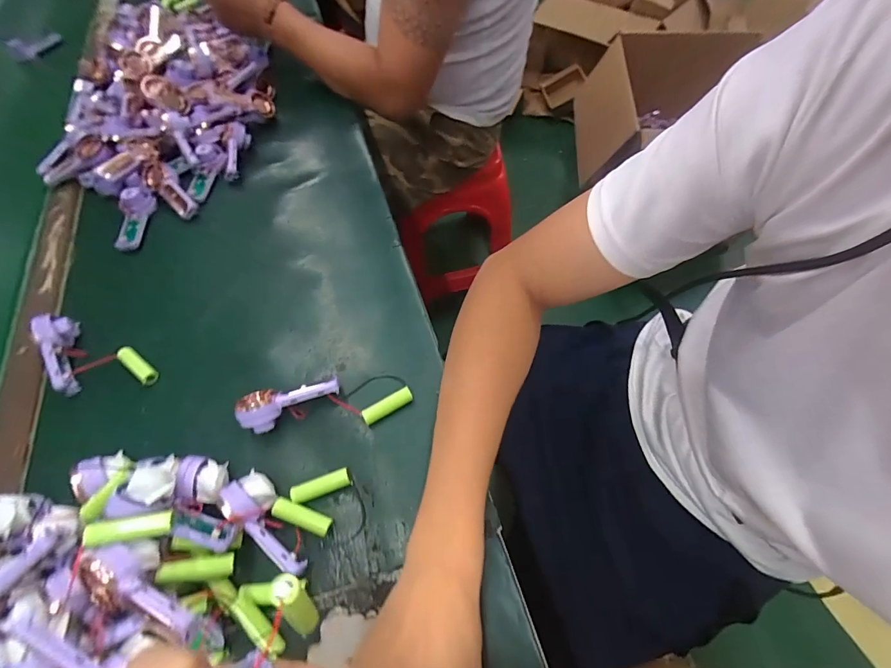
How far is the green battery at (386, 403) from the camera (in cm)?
38.2
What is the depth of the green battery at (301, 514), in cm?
33.5
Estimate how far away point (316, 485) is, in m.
0.342
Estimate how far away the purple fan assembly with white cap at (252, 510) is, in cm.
31.7
